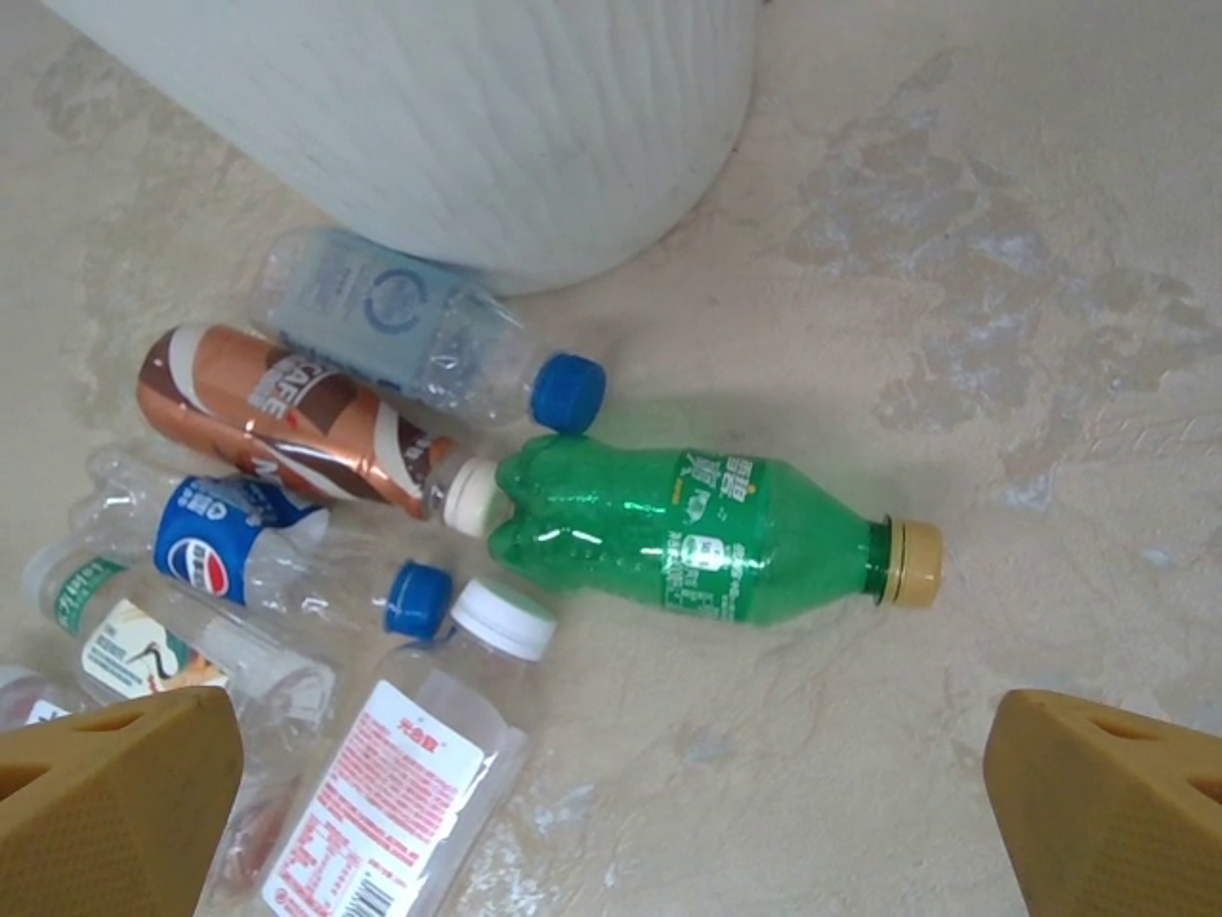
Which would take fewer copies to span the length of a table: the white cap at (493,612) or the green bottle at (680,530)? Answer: the green bottle
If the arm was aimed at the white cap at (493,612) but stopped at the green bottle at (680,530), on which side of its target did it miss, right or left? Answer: right
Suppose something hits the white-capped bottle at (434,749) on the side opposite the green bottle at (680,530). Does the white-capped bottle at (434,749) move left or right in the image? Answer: right
